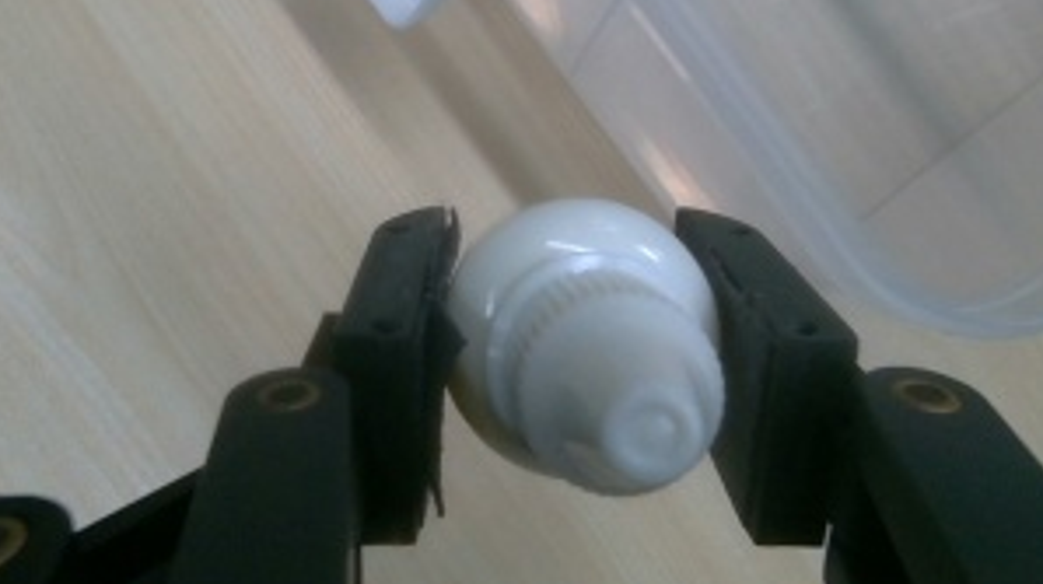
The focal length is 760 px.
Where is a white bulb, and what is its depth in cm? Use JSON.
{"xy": [586, 330], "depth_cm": 7.3}
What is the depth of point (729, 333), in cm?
8.4
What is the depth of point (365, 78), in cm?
22.7
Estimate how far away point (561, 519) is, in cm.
22.6
